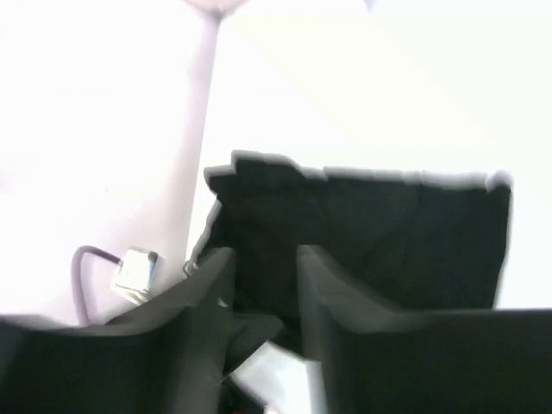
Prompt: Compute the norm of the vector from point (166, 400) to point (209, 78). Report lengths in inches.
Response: 34.8 in

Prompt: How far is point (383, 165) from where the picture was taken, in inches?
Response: 17.1 in

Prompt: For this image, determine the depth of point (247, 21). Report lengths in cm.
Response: 73.4 cm

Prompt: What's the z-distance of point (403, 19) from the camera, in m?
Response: 0.440 m

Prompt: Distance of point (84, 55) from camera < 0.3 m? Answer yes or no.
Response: No

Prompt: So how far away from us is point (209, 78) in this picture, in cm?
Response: 85.6 cm

